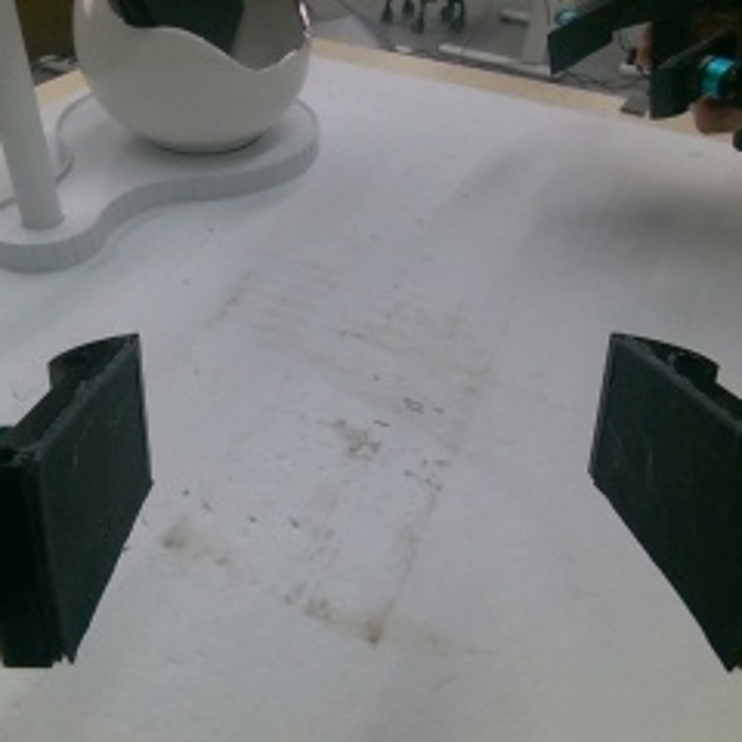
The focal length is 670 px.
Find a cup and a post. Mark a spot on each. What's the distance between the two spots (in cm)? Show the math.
Cup: pixel (190, 72), depth: about 34.4 cm
Post: pixel (17, 119), depth: about 30.0 cm
Offset across the image: about 8.1 cm
Depth offset = 34.4 - 30.0 = 4.4 cm
Straight-line distance = sqrt(offset across the image^2 + depth offset^2) = sqrt(8.1^2 + 4.4^2) = 9.2 cm
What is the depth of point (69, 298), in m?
0.312
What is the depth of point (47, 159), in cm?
31.9
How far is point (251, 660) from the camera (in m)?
0.188
